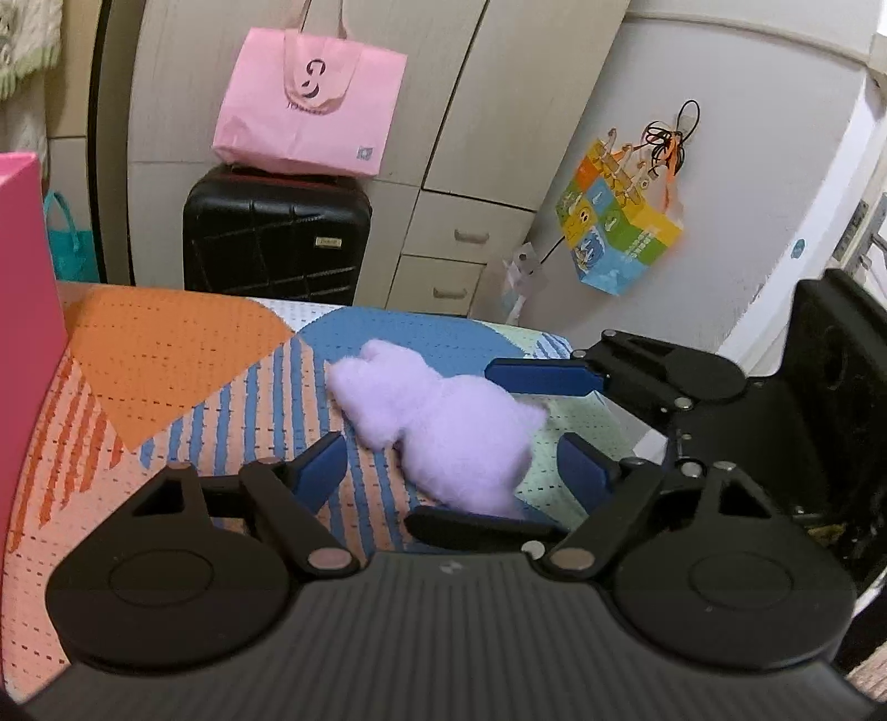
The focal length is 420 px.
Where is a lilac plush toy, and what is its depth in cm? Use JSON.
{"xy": [463, 434], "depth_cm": 17.5}
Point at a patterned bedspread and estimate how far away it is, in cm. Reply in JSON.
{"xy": [210, 381], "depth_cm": 18.8}
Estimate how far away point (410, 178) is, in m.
0.92
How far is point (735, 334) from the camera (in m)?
0.56
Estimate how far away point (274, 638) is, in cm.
3.9
